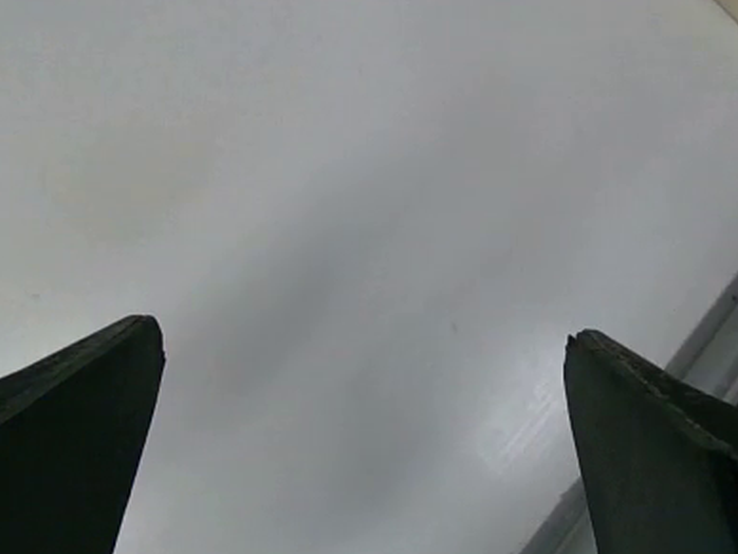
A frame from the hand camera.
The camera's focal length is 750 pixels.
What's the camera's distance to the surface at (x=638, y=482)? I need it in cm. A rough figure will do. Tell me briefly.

Roughly 10 centimeters from the viewpoint.

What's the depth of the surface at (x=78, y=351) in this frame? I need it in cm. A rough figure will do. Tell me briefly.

Its depth is about 12 centimeters.

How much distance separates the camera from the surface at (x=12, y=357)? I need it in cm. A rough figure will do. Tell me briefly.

Roughly 34 centimeters.

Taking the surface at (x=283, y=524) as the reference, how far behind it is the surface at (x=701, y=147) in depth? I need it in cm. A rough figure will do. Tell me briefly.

It's 11 centimeters deeper.

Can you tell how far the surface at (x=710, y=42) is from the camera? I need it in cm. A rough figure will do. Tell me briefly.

That's 48 centimeters.

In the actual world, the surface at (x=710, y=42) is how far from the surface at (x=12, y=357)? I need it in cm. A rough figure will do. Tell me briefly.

It comes to 46 centimeters.

